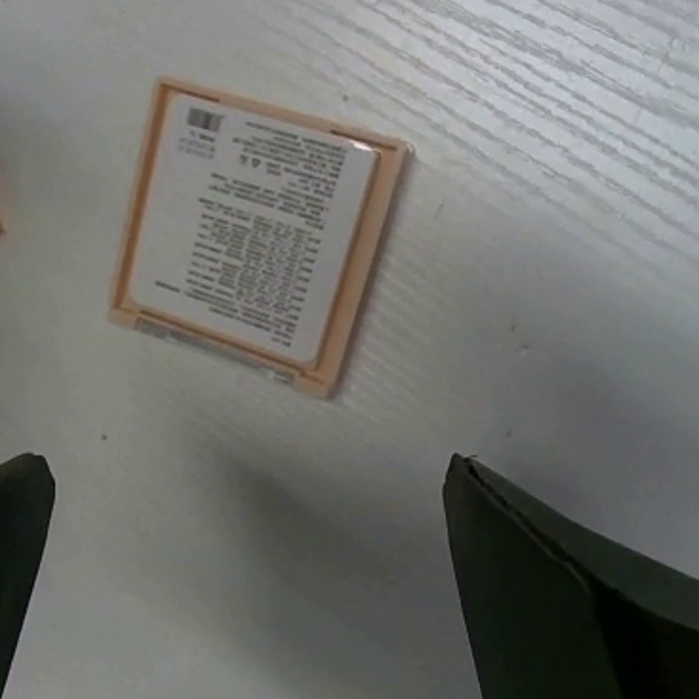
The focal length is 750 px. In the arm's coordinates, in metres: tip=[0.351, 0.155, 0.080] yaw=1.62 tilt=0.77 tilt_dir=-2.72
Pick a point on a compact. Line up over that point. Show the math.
Compact: pixel (258, 237)
Spot straight below the gripper: (334, 410)
Offset right in the picture ≈ -0.019 m
Offset up in the picture ≈ 0.048 m
Picture right, in the arm's axes = (cos(yaw), sin(yaw)) = (cos(1.62), sin(1.62)) = (-0.049, 0.999)
Picture up, in the arm's axes = (-sin(yaw), cos(yaw)) = (-0.999, -0.049)
Move = offset right × picture right + offset up × picture up = -0.019 × (-0.049, 0.999) + 0.048 × (-0.999, -0.049) = (-0.047, -0.021) m
Goal = tip + move = (0.351, 0.155) + (-0.047, -0.021) = (0.304, 0.134) m
Length of the move = √((-0.047)² + (-0.021)²) = 0.051 m
Lined up before the move (within 0.02 m)? 0.051 ≥ 0.02, so no
